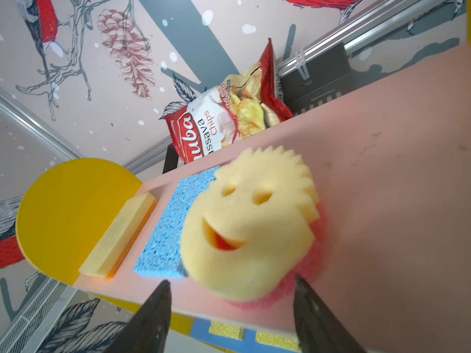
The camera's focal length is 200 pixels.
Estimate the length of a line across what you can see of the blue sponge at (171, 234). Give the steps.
Actual span ≈ 12.0 cm
Edges: (159, 276), (188, 177)
Apparent span = √((188 - 159)² + (276 - 177)²) = 103 px
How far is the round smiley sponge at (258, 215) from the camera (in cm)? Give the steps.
Actual span ≈ 9.5 cm
Edges: (206, 288), (301, 157)
Apparent span = √((301 - 206)² + (288 - 157)²) = 162 px
Distance from the camera = focal length · actual span / apparent span = 200 · 9.5 / 162 = 11.7 cm
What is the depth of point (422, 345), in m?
0.076
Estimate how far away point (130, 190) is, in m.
0.411
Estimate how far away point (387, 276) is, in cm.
9.4
